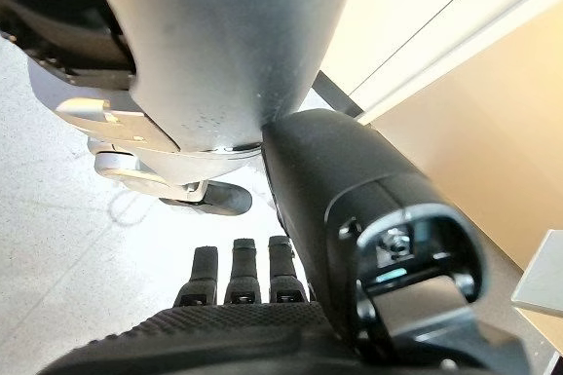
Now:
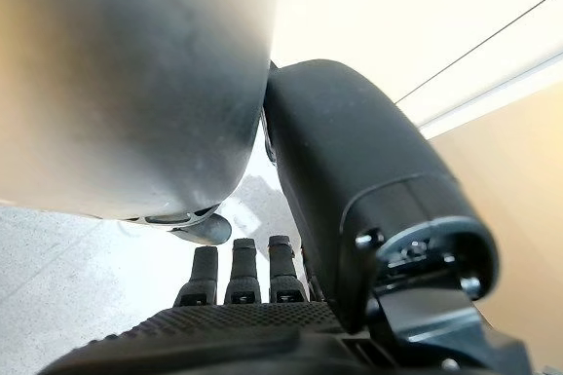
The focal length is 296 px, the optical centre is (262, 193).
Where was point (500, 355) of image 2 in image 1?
on the gripper
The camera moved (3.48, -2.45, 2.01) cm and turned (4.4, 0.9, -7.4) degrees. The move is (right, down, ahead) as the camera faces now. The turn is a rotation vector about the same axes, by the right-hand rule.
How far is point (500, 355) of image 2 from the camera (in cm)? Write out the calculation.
Match in image 1: it moves with the camera, so can't triangulate
Estimated depth ≈ 4.5 cm
